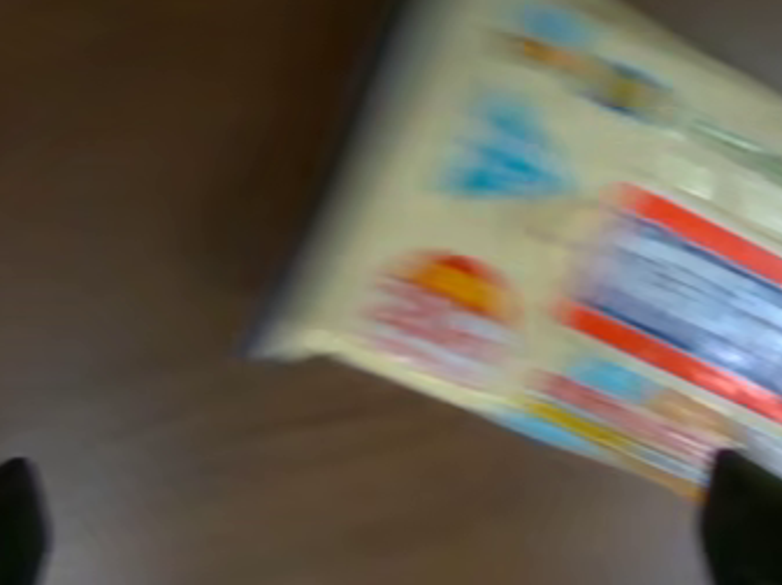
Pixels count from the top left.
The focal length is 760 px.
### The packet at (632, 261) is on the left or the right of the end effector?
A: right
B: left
A

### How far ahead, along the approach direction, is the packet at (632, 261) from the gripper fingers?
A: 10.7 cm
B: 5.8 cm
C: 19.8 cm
A

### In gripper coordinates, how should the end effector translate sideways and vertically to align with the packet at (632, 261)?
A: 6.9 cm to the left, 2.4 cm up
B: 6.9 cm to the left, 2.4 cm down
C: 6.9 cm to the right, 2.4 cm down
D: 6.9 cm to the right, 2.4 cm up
C

